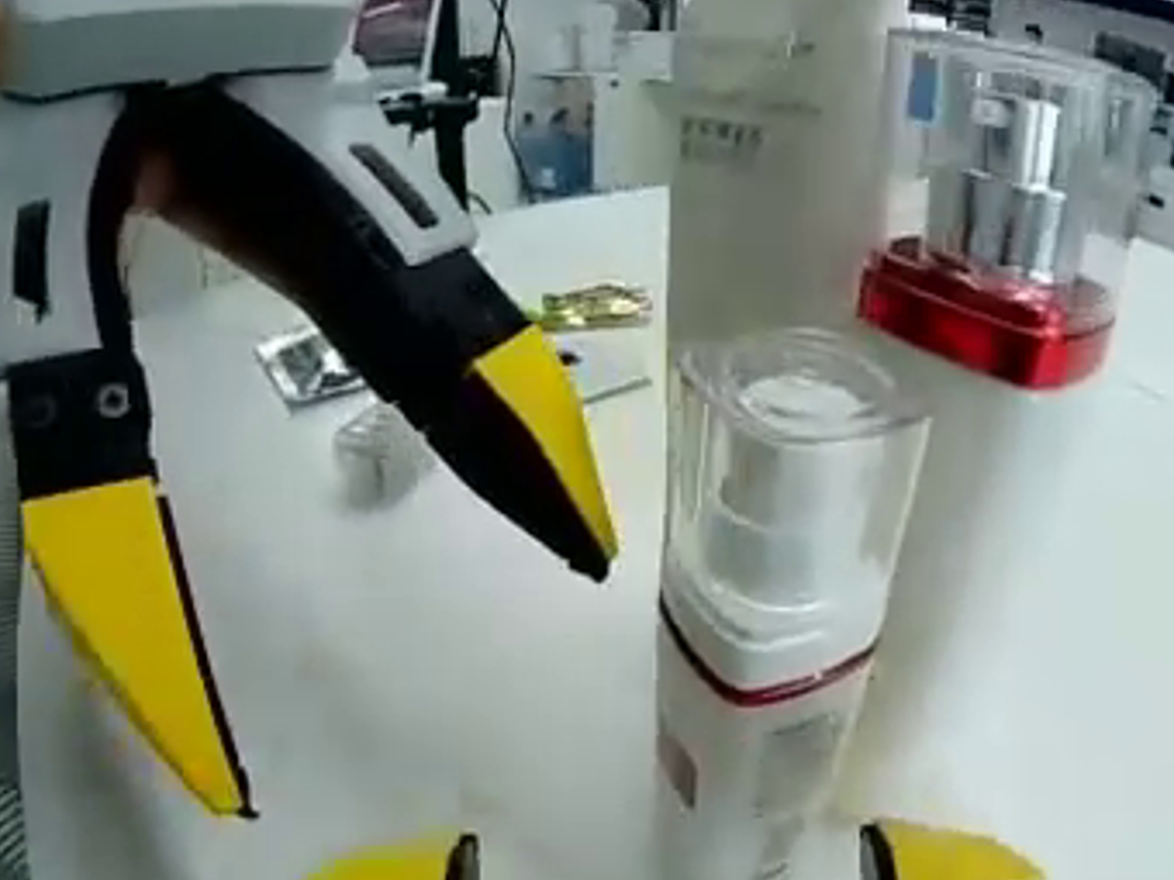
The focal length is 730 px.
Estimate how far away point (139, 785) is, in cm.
16.1
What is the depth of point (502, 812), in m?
0.170
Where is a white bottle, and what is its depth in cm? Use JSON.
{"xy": [799, 446], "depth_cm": 8.2}
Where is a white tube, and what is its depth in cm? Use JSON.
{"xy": [792, 5], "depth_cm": 10.7}
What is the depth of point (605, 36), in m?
3.245
